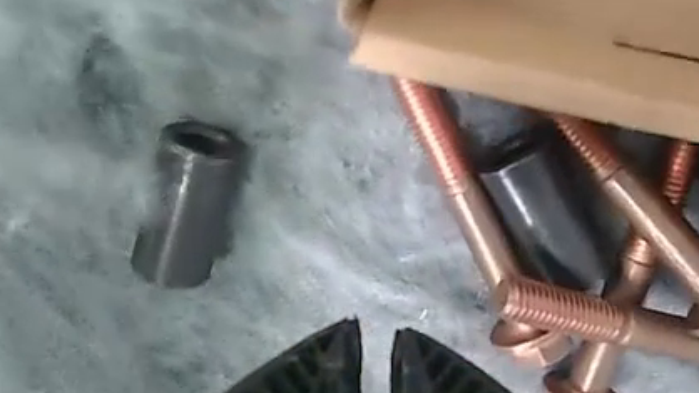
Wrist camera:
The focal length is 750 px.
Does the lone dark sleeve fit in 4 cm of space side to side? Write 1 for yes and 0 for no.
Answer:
1
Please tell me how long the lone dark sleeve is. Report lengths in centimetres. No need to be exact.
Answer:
About 4 cm.
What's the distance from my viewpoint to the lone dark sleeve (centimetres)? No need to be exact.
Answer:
Approximately 17 cm.
